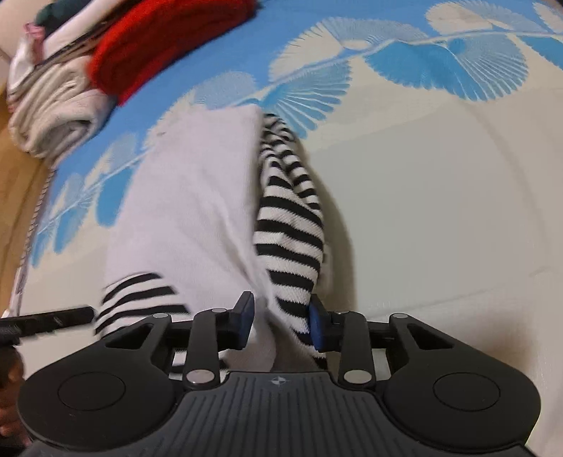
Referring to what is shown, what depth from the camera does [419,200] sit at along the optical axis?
0.702 ft

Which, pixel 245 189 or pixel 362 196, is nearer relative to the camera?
pixel 245 189

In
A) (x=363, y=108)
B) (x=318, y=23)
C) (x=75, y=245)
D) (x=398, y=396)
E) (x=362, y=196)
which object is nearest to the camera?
(x=398, y=396)

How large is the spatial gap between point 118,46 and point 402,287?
911 millimetres

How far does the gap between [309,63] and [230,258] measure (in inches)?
14.52

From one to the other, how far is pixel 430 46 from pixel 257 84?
11.67 inches

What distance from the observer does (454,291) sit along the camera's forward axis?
0.18m

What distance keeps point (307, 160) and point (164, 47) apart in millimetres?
707

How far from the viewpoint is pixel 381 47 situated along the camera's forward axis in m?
0.33

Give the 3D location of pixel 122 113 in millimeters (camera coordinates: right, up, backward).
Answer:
(-536, 392, -722)

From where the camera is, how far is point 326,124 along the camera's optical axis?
0.30 m

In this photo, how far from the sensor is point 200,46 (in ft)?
2.18

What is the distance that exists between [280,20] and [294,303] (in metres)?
0.67

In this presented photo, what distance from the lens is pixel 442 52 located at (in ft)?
0.90

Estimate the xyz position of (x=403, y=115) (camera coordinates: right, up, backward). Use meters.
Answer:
(0.137, 0.129, -0.258)

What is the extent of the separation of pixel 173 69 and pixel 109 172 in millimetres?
381

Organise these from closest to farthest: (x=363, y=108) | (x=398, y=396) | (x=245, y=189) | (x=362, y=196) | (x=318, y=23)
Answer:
(x=398, y=396) < (x=245, y=189) < (x=362, y=196) < (x=363, y=108) < (x=318, y=23)

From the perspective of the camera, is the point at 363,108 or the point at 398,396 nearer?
the point at 398,396

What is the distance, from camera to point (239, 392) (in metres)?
0.05

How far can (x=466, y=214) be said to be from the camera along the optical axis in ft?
0.62

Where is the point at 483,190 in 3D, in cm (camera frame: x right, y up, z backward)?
(18.1, 3.6, -18.6)

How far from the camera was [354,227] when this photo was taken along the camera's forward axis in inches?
9.16
